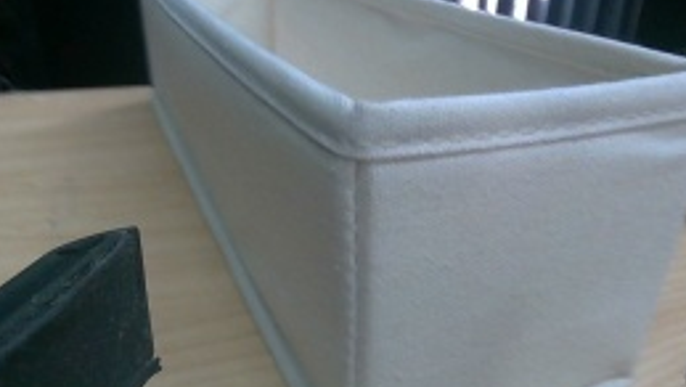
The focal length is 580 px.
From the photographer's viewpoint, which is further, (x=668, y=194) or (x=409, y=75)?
(x=409, y=75)

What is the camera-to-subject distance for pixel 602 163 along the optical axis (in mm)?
127

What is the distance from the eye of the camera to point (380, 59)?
0.306 m

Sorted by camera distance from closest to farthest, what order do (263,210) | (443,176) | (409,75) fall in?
(443,176), (263,210), (409,75)

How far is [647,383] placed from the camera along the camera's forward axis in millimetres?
184

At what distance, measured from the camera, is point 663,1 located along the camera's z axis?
4.558 ft

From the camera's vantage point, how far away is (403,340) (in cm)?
12.7

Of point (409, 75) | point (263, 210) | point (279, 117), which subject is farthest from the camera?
point (409, 75)

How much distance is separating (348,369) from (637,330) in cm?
9.2

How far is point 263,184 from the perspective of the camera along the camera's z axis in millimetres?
167

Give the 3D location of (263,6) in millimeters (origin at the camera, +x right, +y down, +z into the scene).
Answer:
(-61, -146, 465)

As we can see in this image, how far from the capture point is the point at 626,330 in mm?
161

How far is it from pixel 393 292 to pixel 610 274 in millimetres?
65

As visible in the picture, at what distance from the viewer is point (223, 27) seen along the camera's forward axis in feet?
0.595

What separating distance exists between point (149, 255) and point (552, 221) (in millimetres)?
186

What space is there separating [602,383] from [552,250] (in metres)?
0.065

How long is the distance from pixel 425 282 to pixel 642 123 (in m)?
0.061

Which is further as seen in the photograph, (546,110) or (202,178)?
(202,178)

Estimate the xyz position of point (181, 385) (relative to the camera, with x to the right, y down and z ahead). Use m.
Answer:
(-0.052, 0.062, 0.184)

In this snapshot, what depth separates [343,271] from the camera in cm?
12.0

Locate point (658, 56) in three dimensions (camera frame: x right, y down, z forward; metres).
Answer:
(0.085, -0.037, 0.154)

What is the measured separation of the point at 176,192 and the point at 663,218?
244 mm

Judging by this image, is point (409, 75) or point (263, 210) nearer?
point (263, 210)
